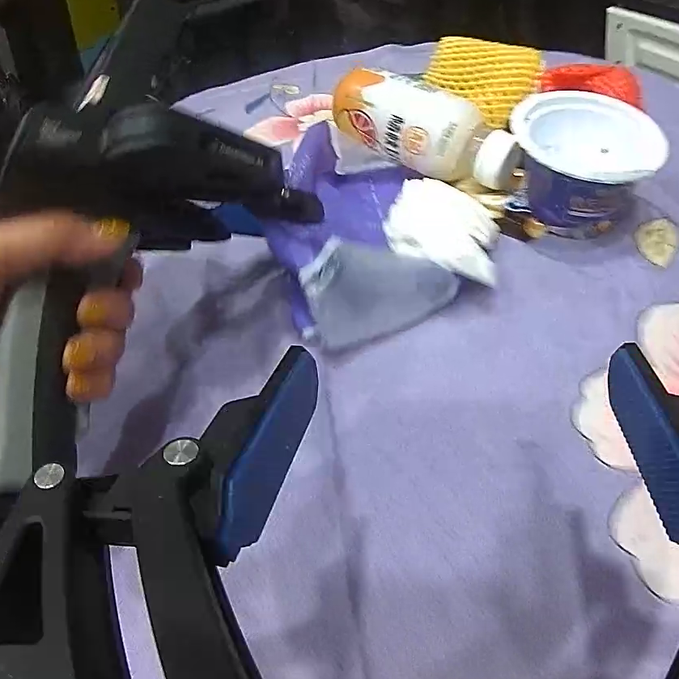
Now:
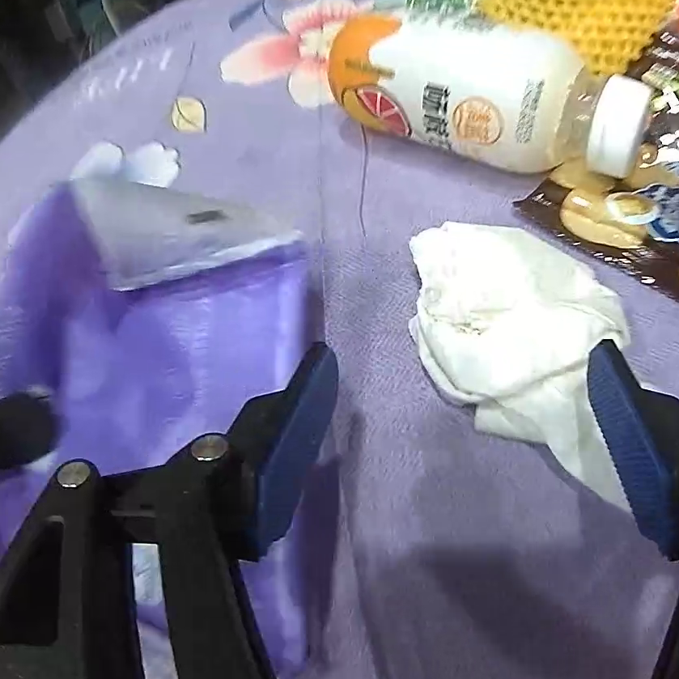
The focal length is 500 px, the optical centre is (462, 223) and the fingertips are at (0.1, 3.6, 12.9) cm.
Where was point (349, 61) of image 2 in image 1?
[347, 94]
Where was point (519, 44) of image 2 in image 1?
[445, 100]
